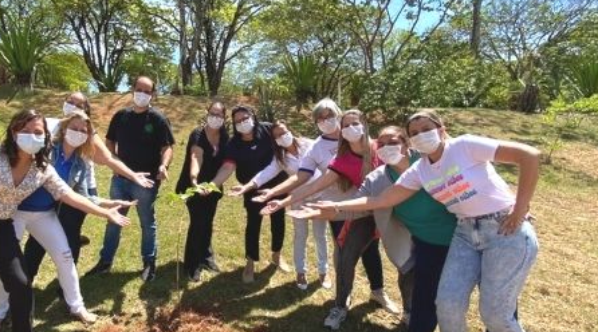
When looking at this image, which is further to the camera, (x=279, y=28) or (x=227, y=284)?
(x=279, y=28)

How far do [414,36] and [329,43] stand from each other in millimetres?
2381

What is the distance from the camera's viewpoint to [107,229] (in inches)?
179

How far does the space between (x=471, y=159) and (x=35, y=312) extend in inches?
127

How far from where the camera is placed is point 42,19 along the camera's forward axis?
71.1ft

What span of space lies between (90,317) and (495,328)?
263cm

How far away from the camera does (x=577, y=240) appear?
6605 millimetres

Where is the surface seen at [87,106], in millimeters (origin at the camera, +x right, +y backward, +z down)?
(-1673, -4113, -476)

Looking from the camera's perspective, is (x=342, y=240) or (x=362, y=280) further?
(x=362, y=280)

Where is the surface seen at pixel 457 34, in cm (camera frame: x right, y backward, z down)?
(655, -2389, -552)

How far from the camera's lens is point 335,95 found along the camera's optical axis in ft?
46.9

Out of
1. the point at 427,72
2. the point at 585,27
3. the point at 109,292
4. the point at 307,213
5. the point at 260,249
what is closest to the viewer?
the point at 307,213

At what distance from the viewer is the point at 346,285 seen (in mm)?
3974

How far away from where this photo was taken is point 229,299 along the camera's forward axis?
4370 millimetres

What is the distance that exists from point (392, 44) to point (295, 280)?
17817mm

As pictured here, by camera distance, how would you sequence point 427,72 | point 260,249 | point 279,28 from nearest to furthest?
1. point 260,249
2. point 427,72
3. point 279,28

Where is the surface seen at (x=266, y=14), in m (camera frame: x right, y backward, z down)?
(-1.18, -18.84, -5.26)

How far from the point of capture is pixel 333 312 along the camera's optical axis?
4.04 meters

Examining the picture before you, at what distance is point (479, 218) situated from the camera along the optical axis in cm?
303

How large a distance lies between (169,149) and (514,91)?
467 inches

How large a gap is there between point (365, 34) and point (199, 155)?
9.58m

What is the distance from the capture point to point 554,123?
11775 millimetres

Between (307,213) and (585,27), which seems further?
(585,27)
